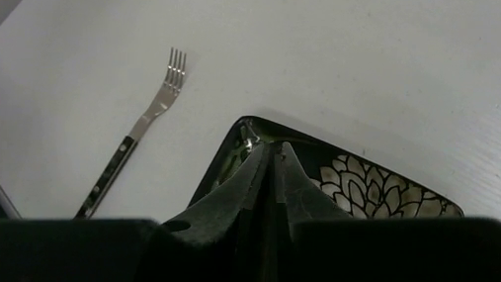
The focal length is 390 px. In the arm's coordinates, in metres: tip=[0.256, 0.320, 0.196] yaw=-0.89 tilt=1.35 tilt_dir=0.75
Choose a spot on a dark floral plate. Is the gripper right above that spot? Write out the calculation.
Dark floral plate: at (366, 189)
Spot straight below the gripper: (353, 224)
Error right in the picture ~ 0.013 m
Error up in the picture ~ 0.021 m
Picture right, in the arm's axes = (cos(yaw), sin(yaw)) = (cos(-0.89), sin(-0.89)) = (0.629, -0.777)
Picture up, in the arm's axes = (-sin(yaw), cos(yaw)) = (0.777, 0.629)
Move = error right * picture right + error up * picture up = 0.013 * (0.629, -0.777) + 0.021 * (0.777, 0.629) = (0.024, 0.003) m
Goal = tip + move = (0.256, 0.320) + (0.024, 0.003) = (0.280, 0.323) m
Length of the move = sqrt(0.024**2 + 0.003**2) = 0.024 m
Lined up (within 0.02 m)? 0.024 >= 0.02, so no
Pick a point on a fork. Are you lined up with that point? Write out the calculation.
Fork: at (165, 97)
Spot straight below the gripper: (353, 224)
Error right in the picture ~ -0.179 m
Error up in the picture ~ 0.135 m
Picture right, in the arm's axes = (cos(yaw), sin(yaw)) = (cos(-0.89), sin(-0.89)) = (0.629, -0.777)
Picture up, in the arm's axes = (-sin(yaw), cos(yaw)) = (0.777, 0.629)
Move = error right * picture right + error up * picture up = -0.179 * (0.629, -0.777) + 0.135 * (0.777, 0.629) = (-0.008, 0.224) m
Goal = tip + move = (0.256, 0.320) + (-0.008, 0.224) = (0.248, 0.544) m
Length of the move = sqrt((-0.008)**2 + 0.224**2) = 0.224 m
Lined up (within 0.02 m)? 0.224 >= 0.02, so no
